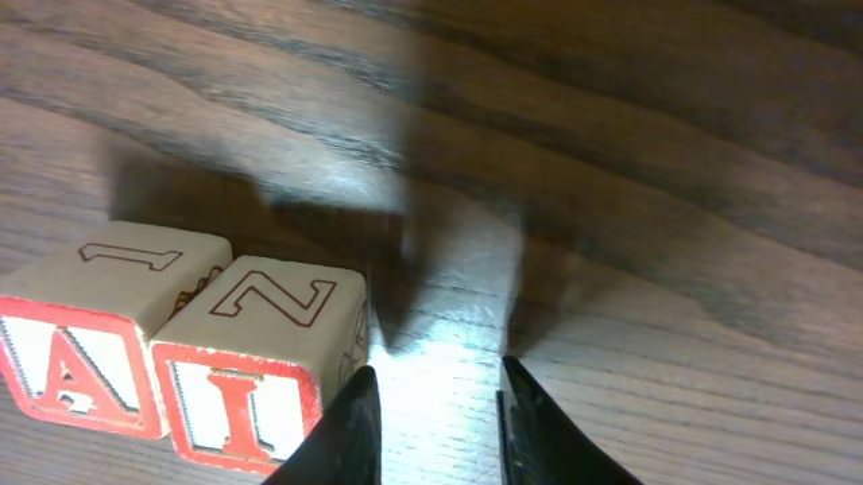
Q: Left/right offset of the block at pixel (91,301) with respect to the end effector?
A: left 0.056m
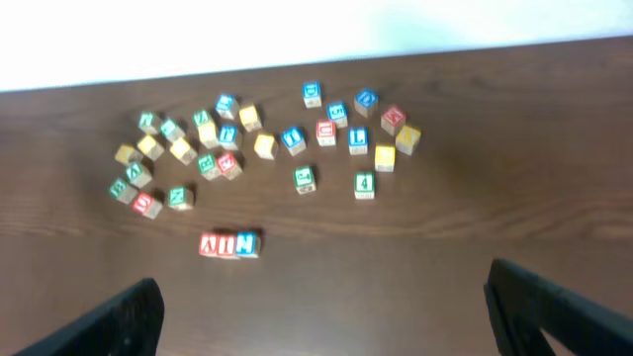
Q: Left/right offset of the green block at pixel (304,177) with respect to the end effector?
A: left 0.018m
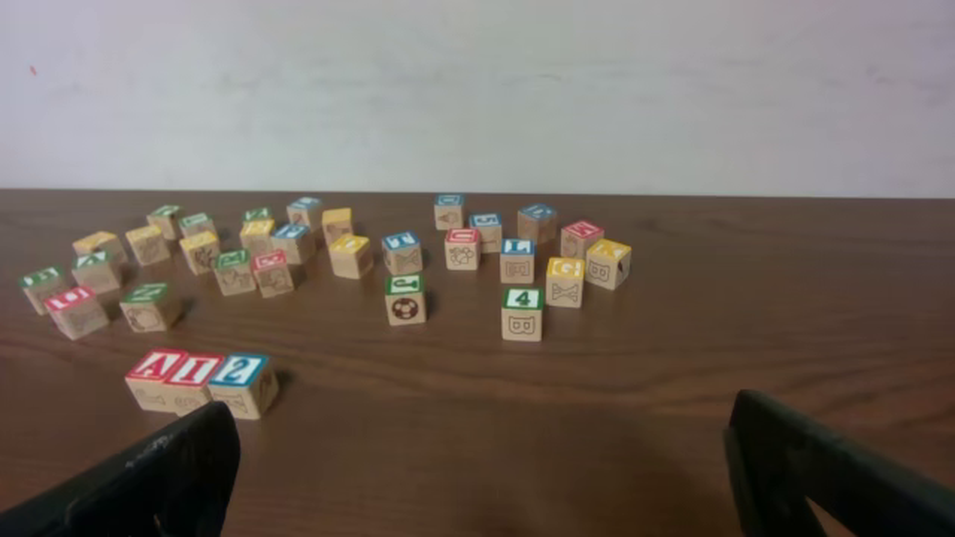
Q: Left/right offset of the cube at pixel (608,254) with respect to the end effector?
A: right 0.115m
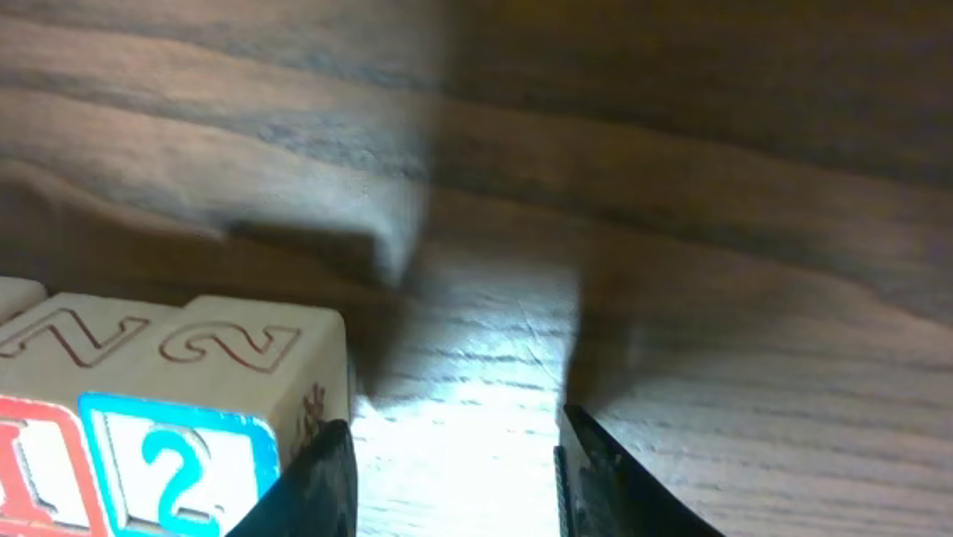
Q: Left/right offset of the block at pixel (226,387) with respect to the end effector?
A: left 0.030m
